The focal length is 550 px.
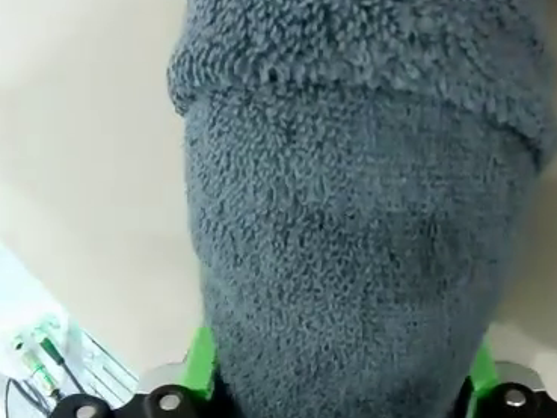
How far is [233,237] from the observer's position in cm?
9.7

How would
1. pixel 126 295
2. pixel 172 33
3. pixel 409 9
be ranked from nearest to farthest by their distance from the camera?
pixel 409 9
pixel 172 33
pixel 126 295

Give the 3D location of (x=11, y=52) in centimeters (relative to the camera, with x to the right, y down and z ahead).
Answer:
(-15.3, -8.4, 27.5)

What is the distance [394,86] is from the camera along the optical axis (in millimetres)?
81

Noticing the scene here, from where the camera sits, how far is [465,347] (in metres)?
0.099

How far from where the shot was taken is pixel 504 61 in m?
0.082

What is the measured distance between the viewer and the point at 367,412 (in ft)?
0.330

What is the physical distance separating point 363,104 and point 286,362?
0.050 m

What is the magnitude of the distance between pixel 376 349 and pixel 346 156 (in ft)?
0.116

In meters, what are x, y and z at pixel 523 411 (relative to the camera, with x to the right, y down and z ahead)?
(0.045, 0.040, 0.092)

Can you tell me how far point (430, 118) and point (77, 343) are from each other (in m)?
0.625

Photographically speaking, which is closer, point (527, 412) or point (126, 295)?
point (527, 412)

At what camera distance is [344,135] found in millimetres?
84

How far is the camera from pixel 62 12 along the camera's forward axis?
232 millimetres

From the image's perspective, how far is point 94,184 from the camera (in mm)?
254

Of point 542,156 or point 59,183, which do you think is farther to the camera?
point 59,183

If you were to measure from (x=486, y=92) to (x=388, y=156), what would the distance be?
0.063ft

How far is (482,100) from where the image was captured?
0.081m

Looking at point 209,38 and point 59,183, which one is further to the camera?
point 59,183

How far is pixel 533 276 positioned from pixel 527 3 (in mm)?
79

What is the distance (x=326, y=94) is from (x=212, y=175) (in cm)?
2.6

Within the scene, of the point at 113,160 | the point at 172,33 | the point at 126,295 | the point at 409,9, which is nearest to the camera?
the point at 409,9

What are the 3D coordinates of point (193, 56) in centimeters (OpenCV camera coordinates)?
(-1.5, -2.6, 9.2)
